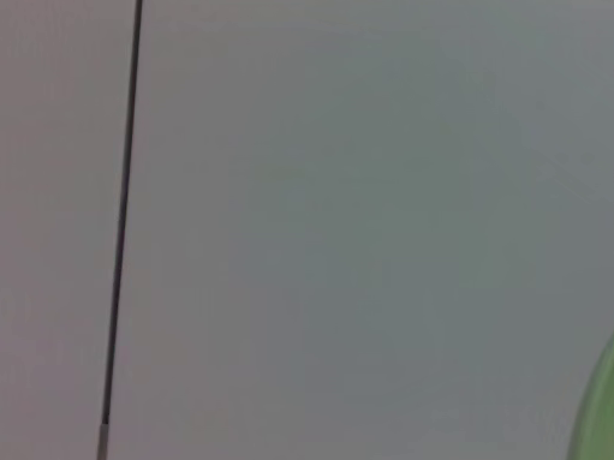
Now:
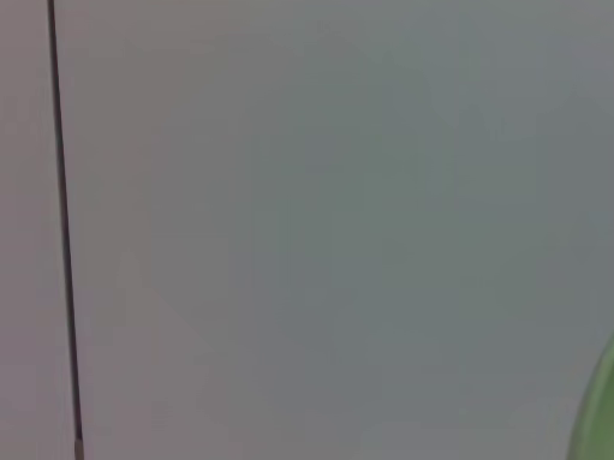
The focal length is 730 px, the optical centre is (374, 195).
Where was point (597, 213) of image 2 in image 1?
out of view
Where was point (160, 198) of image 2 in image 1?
[221, 189]
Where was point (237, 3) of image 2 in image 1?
[324, 4]
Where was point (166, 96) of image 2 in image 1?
[241, 87]
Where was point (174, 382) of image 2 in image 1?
[210, 378]
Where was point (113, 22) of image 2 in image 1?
[199, 5]
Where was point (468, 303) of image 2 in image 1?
[517, 340]
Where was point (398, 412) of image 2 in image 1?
[432, 442]
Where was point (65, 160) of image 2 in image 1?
[132, 137]
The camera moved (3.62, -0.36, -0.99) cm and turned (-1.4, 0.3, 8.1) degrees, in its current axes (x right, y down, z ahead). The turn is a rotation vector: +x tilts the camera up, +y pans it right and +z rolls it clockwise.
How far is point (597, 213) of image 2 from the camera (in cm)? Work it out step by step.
In image 1: out of view, so can't triangulate
Estimated depth ≈ 47.0 cm
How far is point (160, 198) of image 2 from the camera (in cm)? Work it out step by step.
In image 1: (221, 189)
Lens distortion: small
Corrected for the turn = (221, 189) rotated by (1.4, -0.3, -8.1) degrees = (216, 193)
Shift in x = 216 − 160 = 56 px
Pixels from centre = 216 − 374 = -158 px
Depth = (focal length × move right − pixels from centre × move ahead) ÷ shift = (730 × 3.62 − (-158) × (-0.99)) ÷ 56 = (2642.6 − 156.42) ÷ 56 = 2486.18 ÷ 56 = 44.4 cm
